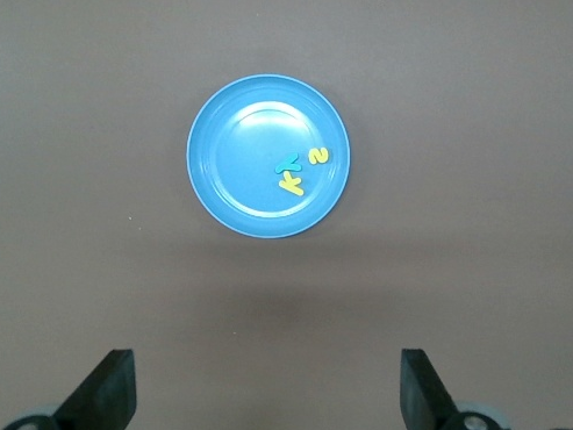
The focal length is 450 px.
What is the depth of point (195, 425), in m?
0.607
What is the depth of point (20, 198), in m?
0.581
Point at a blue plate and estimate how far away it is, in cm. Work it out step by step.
Position in the image: (269, 151)
Edges: (268, 74), (268, 237)
Span in the image = 237 - 74 = 163 px
Real span ≈ 19.7 cm
Distance = focal length * real span / span in the image = 450 * 19.7 / 163 = 54.4 cm
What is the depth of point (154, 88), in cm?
56.2
